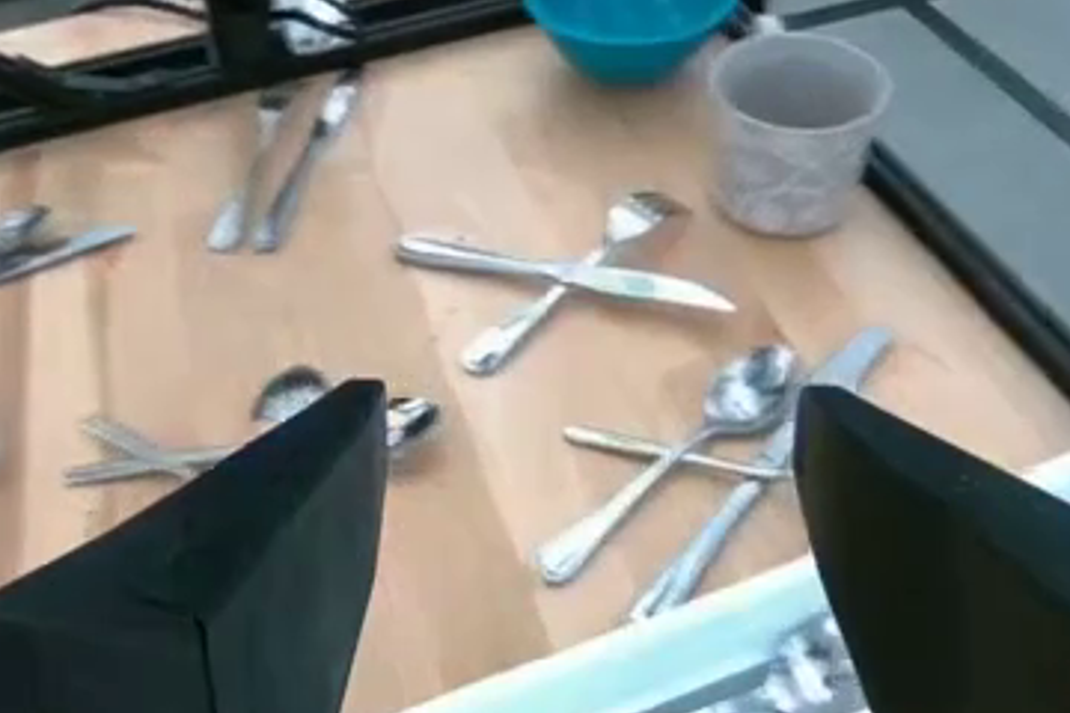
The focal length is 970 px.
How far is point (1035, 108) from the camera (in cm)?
206.8
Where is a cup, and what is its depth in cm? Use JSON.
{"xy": [792, 132], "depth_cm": 54.0}
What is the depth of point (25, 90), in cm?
70.9
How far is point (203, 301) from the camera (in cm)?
60.4
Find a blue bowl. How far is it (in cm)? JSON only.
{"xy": [631, 1], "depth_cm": 75.9}
